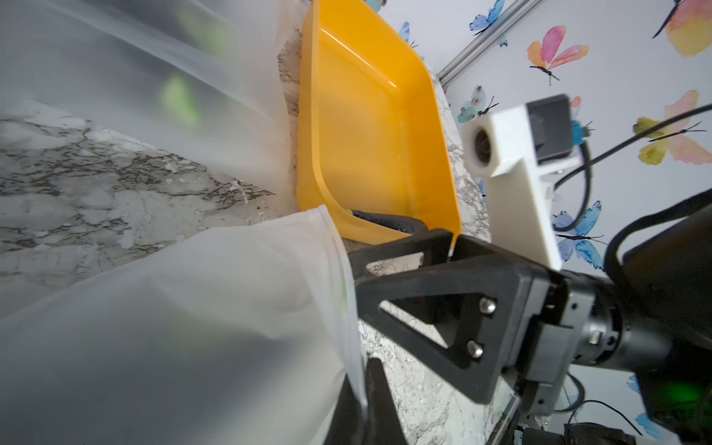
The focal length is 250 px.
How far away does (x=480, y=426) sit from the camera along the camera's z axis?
375mm

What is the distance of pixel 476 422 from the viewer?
0.37 metres

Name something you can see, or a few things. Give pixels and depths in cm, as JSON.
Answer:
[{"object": "yellow tub", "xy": [366, 115], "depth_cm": 41.2}]

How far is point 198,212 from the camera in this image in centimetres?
21.5

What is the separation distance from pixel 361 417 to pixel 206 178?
229mm

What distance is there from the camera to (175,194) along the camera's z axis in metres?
0.21

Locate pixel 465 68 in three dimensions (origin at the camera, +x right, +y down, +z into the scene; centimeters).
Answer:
(30.4, -42.6, 71.8)

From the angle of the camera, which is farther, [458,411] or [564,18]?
[564,18]

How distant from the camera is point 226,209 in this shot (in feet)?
0.76

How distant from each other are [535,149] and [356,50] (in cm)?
39.5

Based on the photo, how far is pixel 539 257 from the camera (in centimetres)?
12.5

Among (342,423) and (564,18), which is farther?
(564,18)

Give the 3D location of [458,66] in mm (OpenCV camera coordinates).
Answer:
(280, -424, 704)

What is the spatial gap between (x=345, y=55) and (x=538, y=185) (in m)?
0.40

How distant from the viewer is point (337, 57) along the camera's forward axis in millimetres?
402

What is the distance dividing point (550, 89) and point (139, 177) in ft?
2.58

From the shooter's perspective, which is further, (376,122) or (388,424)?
(376,122)

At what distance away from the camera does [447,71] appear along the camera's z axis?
2.371 ft
